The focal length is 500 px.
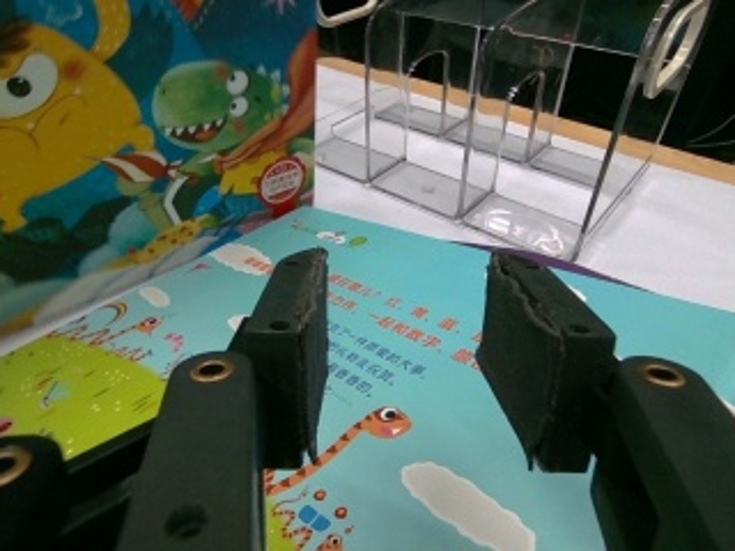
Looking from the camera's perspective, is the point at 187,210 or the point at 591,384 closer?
the point at 591,384

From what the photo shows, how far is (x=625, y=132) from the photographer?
25.4 centimetres

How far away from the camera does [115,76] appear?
8.89 inches

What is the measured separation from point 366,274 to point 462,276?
1.85 inches

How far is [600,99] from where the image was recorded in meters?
1.89

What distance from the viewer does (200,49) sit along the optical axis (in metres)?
0.24

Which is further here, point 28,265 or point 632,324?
point 28,265

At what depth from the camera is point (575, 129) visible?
469mm

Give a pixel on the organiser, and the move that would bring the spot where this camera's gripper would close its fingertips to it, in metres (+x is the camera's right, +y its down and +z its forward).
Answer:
(501, 127), offset (0.079, -0.106, 0.214)

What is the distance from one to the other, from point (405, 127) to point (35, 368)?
283 millimetres

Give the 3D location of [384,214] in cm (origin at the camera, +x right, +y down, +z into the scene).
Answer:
(1.2, -4.3, 35.1)

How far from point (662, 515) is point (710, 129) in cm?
190.9

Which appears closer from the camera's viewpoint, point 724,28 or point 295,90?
point 295,90

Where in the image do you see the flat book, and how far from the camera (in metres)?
[432, 354], 0.182 metres

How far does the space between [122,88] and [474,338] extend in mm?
194

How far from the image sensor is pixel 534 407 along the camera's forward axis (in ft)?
0.27

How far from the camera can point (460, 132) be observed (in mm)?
438

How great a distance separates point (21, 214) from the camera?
0.754ft

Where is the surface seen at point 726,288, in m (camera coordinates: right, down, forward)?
(0.208, 0.007, 0.287)
